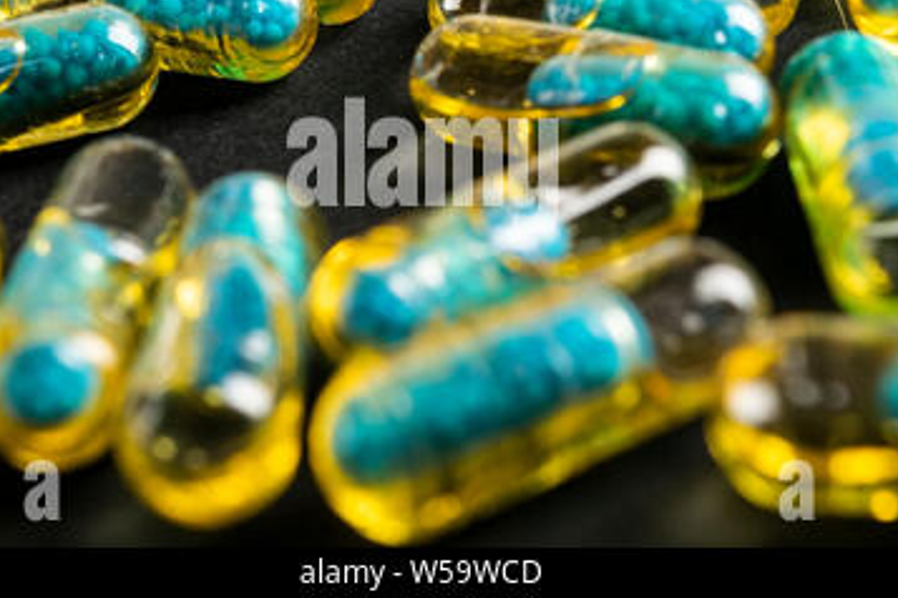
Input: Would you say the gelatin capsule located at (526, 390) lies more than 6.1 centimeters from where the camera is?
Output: Yes.
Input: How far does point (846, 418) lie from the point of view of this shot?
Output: 8.4 centimeters.
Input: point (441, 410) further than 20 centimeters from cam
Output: No.
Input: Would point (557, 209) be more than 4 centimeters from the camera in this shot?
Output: Yes.
